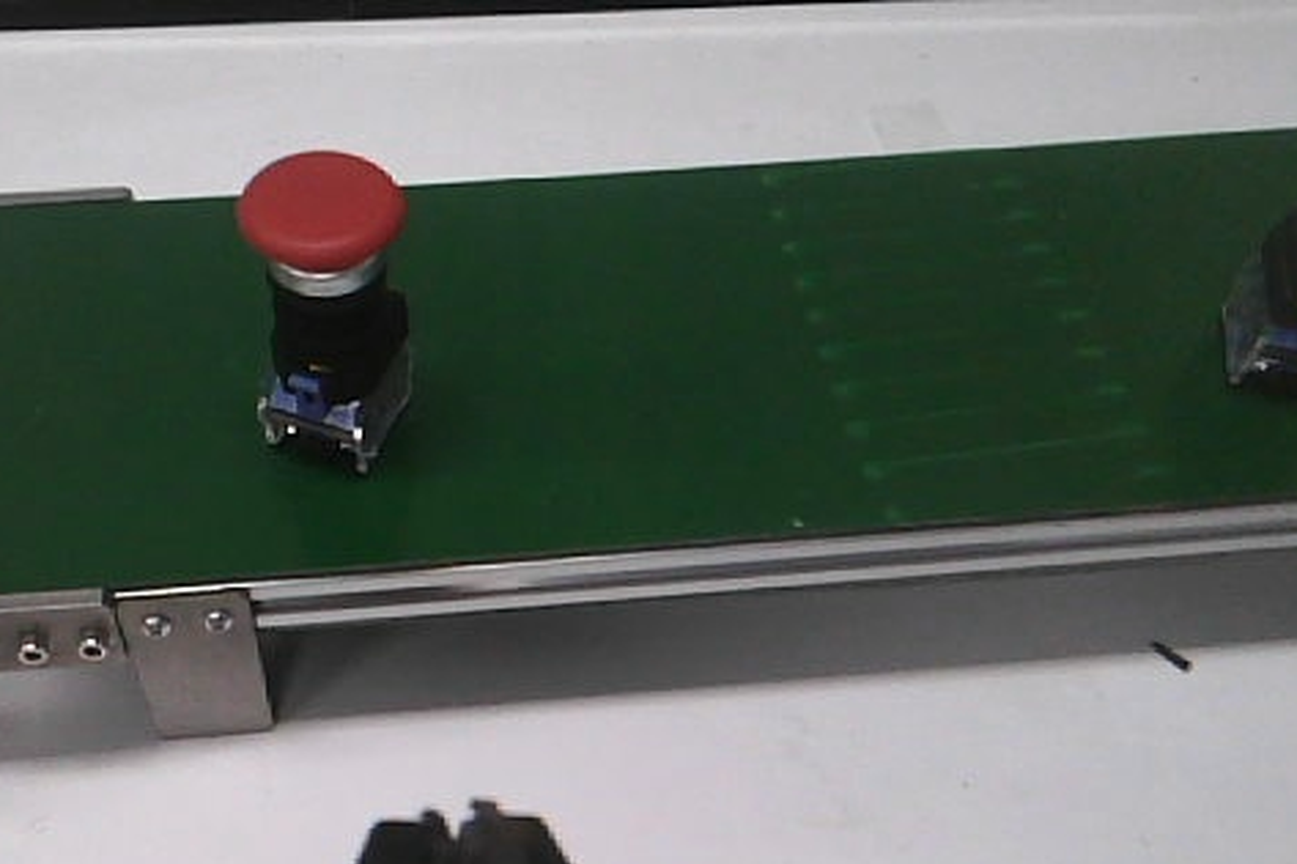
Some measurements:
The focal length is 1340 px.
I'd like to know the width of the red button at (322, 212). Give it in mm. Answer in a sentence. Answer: The real-world width of the red button at (322, 212) is close to 39 millimeters.
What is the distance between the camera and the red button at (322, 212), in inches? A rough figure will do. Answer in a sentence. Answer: The red button at (322, 212) is at a depth of 12 inches.
